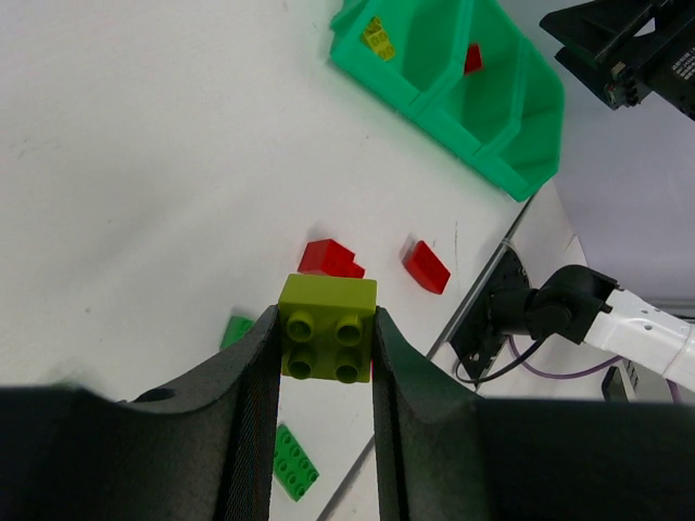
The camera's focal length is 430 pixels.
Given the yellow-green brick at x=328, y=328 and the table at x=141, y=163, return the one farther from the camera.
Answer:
table
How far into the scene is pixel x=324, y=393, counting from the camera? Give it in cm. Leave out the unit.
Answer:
7.7
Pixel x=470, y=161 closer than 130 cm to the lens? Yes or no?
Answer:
Yes.
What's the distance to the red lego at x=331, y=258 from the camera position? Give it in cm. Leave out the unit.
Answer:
38.2
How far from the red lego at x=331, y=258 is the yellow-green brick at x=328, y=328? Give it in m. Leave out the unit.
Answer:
0.262
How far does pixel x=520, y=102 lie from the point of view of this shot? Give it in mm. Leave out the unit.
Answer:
531
